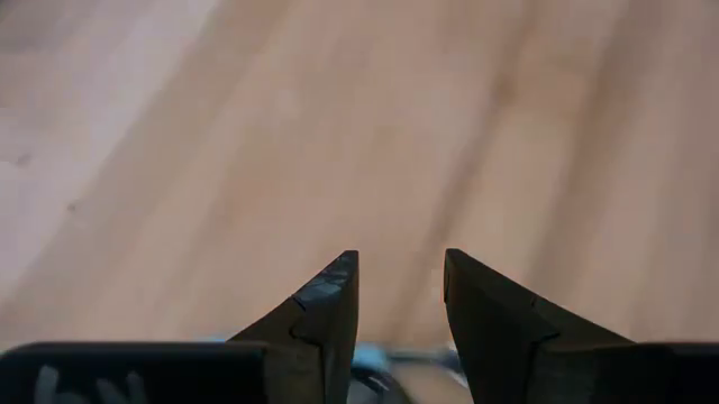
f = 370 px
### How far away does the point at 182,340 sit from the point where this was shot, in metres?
0.178 m.

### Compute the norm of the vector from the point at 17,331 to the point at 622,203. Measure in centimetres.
30.7 cm.

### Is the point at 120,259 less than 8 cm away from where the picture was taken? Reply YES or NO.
NO.

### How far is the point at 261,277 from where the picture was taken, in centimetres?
17.9 cm.

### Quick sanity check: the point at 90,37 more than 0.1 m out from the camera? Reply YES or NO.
YES.

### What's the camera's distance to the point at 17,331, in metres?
0.181 m.

